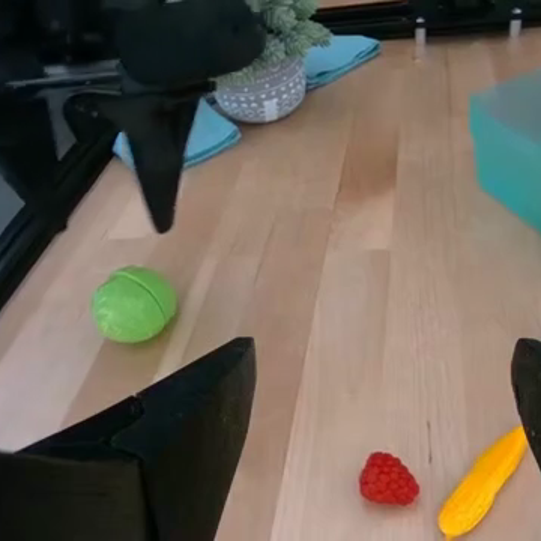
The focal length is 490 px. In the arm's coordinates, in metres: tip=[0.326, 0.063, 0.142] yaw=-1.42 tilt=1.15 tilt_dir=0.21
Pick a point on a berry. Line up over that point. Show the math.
Berry: at (386, 480)
Spot straight below the gripper: below the image
Gap right in the image ≈ -0.008 m
Gap up in the image ≈ 0.028 m
Image right, in the arm's axes = (cos(yaw), sin(yaw)) = (cos(-1.42), sin(-1.42)) = (0.150, -0.989)
Image up, in the arm's axes = (-sin(yaw), cos(yaw)) = (0.989, 0.150)
Move = gap right × image right + gap up × image up = -0.008 × (0.150, -0.989) + 0.028 × (0.989, 0.150) = (0.026, 0.012) m
Goal = tip + move = (0.326, 0.063) + (0.026, 0.012) = (0.352, 0.075) m
Distance to move = √(0.026² + 0.012²) = 0.029 m
Lined up before moving (within 0.02 m)? 0.029 ≥ 0.02, so no
